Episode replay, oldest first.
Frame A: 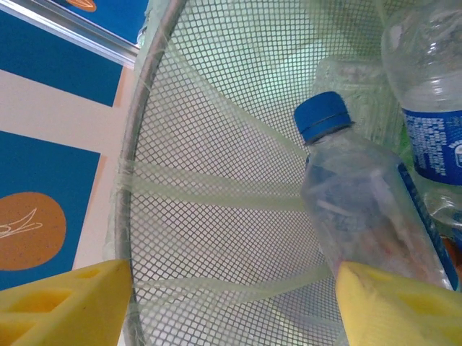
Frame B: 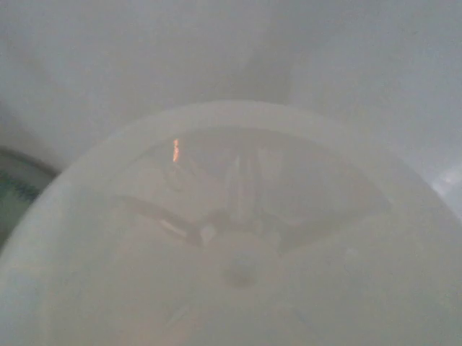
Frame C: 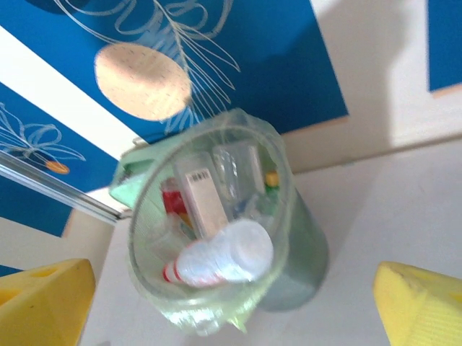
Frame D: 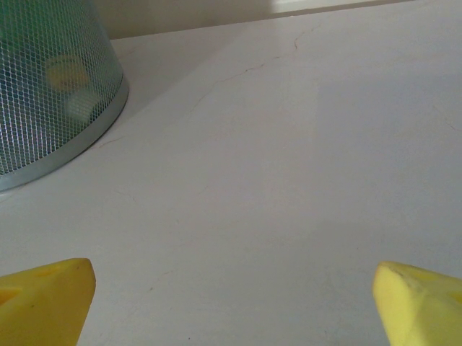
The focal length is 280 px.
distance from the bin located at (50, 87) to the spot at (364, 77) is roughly 26.7 cm
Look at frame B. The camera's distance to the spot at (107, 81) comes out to 13.5 cm.
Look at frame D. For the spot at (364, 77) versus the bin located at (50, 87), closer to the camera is the bin located at (50, 87).
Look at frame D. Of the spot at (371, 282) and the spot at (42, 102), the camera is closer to the spot at (371, 282).
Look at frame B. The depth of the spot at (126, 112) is 14.2 cm.
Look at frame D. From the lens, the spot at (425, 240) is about 15.9 cm away.
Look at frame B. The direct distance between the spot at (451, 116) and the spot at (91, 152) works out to 16.5 cm.
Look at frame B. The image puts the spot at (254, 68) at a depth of 11.0 cm.
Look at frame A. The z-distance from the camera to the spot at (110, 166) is 66.0 cm.
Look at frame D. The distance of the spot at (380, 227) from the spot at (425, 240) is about 2.4 cm.
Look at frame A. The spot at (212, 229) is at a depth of 19.1 cm.
